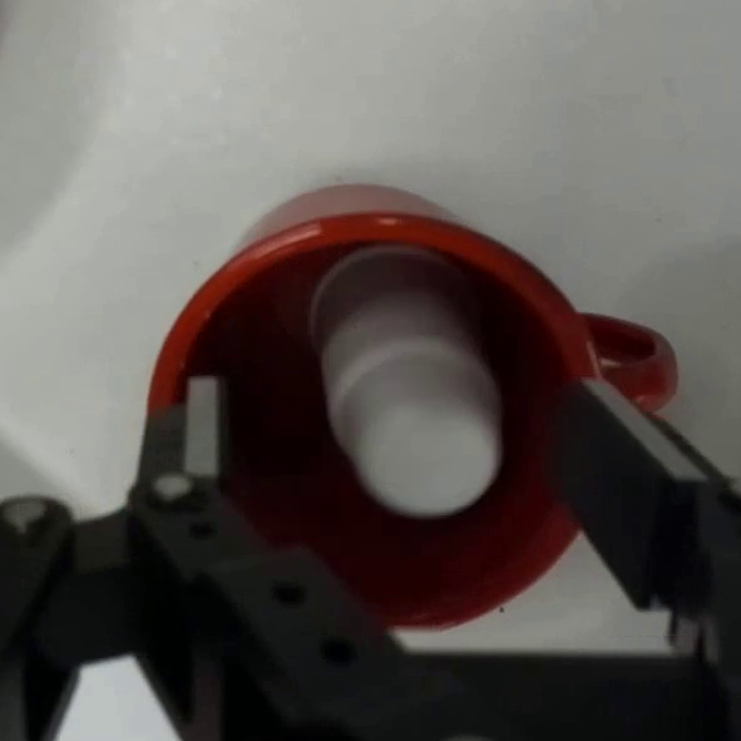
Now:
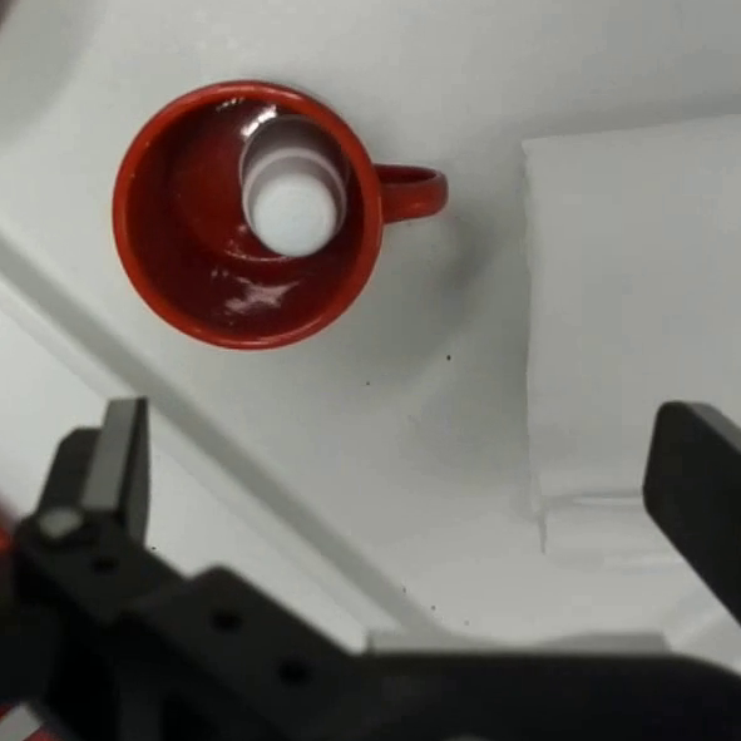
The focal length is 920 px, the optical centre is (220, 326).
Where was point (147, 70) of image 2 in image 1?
[179, 172]
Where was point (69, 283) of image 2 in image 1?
[64, 472]
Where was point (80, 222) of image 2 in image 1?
[80, 387]
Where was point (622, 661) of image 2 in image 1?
on the gripper
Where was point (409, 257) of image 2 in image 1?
hidden
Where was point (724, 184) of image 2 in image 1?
out of view
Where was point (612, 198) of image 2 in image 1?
out of view
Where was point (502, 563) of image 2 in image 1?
out of view
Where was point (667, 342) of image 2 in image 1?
out of view
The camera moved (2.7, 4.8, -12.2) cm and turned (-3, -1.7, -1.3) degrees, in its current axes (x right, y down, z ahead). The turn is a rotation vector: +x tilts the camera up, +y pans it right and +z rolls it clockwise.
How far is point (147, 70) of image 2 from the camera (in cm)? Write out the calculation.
Match in image 1: (179, 172)
Lens distortion: small
With the camera's turn undone = (179, 172) rotated by (3, 1.7, 1.3) degrees = (210, 122)
Disparity in x = 210 - 147 = 63 px
Pixels from centre = 210 - 220 = -10 px
Depth = (focal length × move right - pixels from centre × move ahead) / disparity = (920 × 2.7 - (-10) × (-12.2)) / 63 = (2484 - 122) / 63 = 2362 / 63 = 37.5 cm
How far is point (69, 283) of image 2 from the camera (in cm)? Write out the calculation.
Match in image 1: (64, 472)
Lens distortion: small
With the camera's turn undone = (64, 472) rotated by (3, 1.7, 1.3) degrees = (90, 419)
Disparity in y = 419 - 283 = 136 px
Pixels from centre = 419 - 326 = 93 px
Depth = (focal length × move down - pixels from centre × move ahead) / disparity = (920 × 4.8 - 93 × (-12.2)) / 136 = (4416 - (-1134.6)) / 136 = 5550.6 / 136 = 40.8 cm
